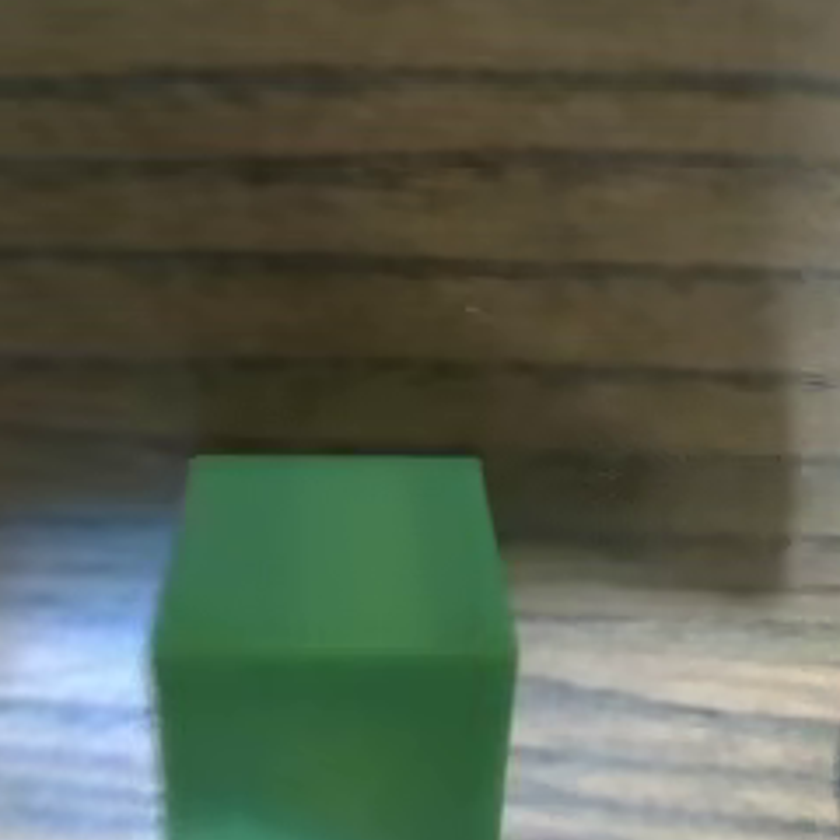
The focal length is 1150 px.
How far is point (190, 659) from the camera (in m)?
0.081
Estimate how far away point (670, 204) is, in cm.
9.4
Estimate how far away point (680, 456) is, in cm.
10.4
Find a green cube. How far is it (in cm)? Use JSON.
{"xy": [327, 673], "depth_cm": 8.1}
